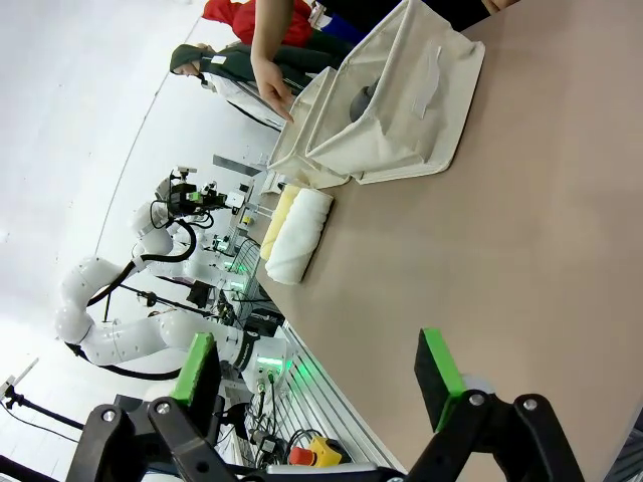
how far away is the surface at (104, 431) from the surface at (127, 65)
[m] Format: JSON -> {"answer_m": 5.2}
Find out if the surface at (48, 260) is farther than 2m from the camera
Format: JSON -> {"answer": true}
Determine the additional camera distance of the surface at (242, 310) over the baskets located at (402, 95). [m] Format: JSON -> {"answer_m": 1.7}
